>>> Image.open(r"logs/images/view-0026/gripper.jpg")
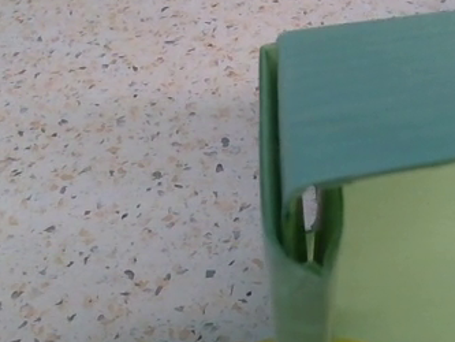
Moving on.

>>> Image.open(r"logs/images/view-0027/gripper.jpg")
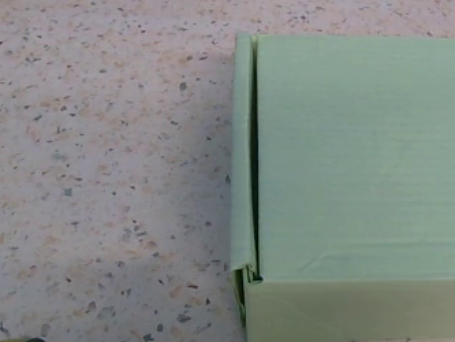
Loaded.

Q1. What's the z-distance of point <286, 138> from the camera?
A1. Its depth is about 16.7 cm.

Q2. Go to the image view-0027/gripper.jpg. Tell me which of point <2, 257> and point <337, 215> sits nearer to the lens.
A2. Point <337, 215> sits closer.

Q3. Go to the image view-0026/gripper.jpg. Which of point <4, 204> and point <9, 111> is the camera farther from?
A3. Probably point <9, 111>.

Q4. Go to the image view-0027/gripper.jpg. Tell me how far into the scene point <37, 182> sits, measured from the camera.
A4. The camera is 21.3 cm from point <37, 182>.

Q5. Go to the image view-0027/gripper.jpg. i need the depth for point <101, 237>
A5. Somewhere near 19.6 cm.

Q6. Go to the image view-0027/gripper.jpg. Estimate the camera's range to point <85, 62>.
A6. The camera is 25.7 cm from point <85, 62>.

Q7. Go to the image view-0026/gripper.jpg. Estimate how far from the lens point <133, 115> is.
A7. 21.4 cm from the camera.

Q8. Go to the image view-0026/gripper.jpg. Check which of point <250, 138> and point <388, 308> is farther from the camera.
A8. Point <250, 138> is deeper.

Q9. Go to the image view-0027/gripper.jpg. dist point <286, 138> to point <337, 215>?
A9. The distance is about 3.2 cm.

